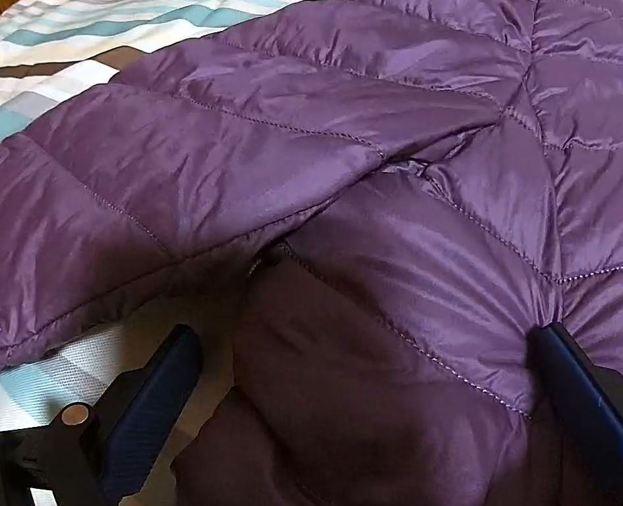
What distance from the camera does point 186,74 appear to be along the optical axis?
0.518 ft

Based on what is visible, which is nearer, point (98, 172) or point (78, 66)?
point (98, 172)

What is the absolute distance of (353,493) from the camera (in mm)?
80

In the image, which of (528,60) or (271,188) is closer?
(271,188)

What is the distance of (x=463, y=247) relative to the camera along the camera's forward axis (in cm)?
9.5

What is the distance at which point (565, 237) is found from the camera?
0.102 meters

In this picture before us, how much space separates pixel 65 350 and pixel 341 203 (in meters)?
0.107

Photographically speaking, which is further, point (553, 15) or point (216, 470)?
point (553, 15)

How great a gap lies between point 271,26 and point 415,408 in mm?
173

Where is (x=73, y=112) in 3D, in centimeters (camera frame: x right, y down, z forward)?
(-11.6, -6.2, 16.1)

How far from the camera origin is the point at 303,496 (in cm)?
8.4

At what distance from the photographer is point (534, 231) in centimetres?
10.3

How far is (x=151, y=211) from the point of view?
0.356 ft

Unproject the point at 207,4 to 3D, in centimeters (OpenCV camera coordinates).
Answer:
(-7.8, -16.8, 23.9)

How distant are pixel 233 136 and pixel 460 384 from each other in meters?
0.095

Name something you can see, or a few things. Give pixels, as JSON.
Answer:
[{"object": "striped bed", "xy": [40, 28]}]

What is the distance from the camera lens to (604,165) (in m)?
0.110

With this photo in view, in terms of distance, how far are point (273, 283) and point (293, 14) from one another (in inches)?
5.56
